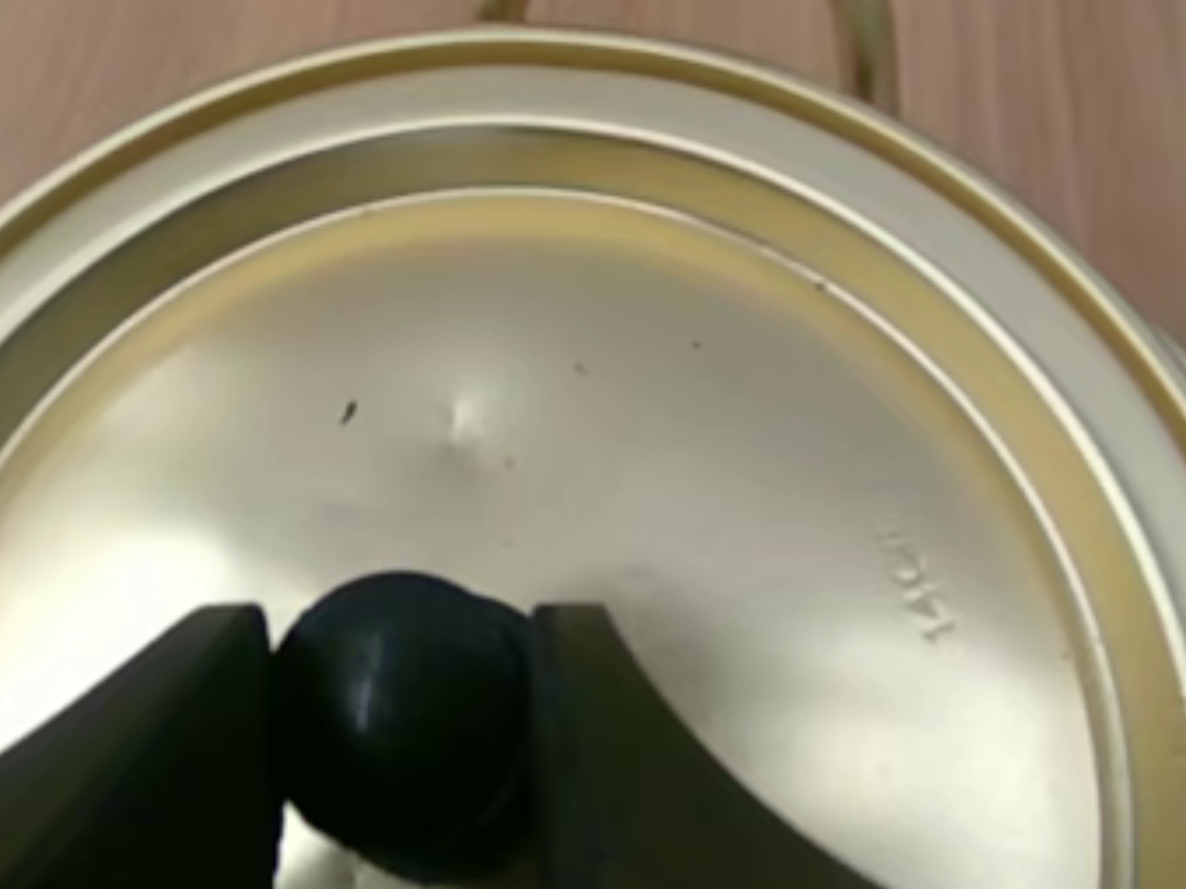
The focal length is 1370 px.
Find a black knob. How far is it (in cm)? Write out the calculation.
Position in the image: (404, 712)
Edges: (402, 572), (402, 876)
Apparent size = 876 − 572 = 304 px
Actual size ≈ 2.7 cm
Depth = focal length × actual size ÷ apparent size = 1370 × 2.7 ÷ 304 = 12.2 cm
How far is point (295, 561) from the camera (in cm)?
15.1
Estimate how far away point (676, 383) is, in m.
0.152
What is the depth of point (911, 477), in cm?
14.5
